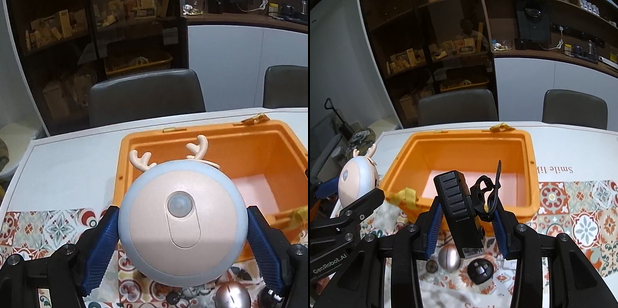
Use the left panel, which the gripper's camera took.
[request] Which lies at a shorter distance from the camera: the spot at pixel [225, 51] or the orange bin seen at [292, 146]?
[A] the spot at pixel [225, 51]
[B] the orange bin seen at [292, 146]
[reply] [B] the orange bin seen at [292, 146]
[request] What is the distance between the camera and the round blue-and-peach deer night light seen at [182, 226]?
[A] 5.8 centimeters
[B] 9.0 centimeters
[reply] [B] 9.0 centimeters
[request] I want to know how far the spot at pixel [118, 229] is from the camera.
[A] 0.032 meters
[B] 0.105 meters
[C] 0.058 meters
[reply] [B] 0.105 meters
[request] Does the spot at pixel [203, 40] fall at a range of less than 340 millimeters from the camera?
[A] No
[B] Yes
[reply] [A] No
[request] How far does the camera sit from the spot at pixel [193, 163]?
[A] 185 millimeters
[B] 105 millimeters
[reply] [B] 105 millimeters
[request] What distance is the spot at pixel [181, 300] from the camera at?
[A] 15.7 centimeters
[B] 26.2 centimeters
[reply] [B] 26.2 centimeters
